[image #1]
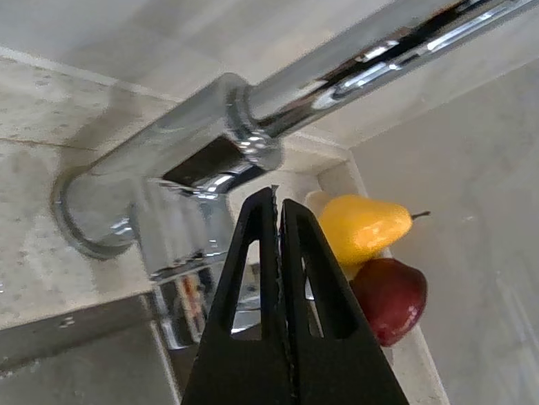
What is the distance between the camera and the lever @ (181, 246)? Close to 19.7 cm.
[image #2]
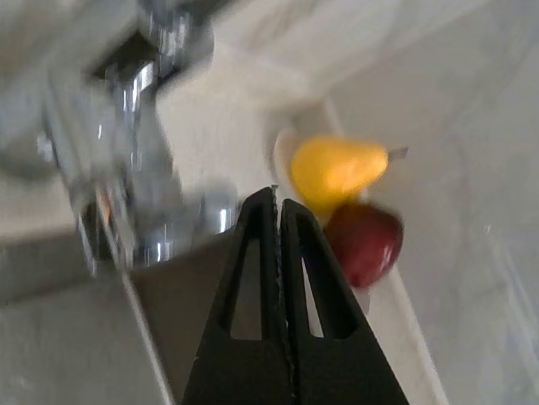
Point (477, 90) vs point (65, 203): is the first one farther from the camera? yes
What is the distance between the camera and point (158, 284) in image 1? I'd estimate 19.7 cm.
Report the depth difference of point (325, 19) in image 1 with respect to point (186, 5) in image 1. Close to 4.9 cm.
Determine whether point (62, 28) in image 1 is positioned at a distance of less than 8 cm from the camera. no
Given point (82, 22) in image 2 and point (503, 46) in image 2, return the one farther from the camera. Point (503, 46) in image 2 is deeper.
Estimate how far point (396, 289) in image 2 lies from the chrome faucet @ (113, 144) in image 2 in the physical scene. approx 40.0 cm
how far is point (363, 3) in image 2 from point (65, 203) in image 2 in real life It comes to 26.8 cm.
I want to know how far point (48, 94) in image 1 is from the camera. Its depth is about 20.1 cm.
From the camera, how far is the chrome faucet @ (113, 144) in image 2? I'd estimate 17.6 cm.
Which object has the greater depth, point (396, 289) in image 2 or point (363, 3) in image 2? Point (396, 289) in image 2.
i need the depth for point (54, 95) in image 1 It's about 20.4 cm away.
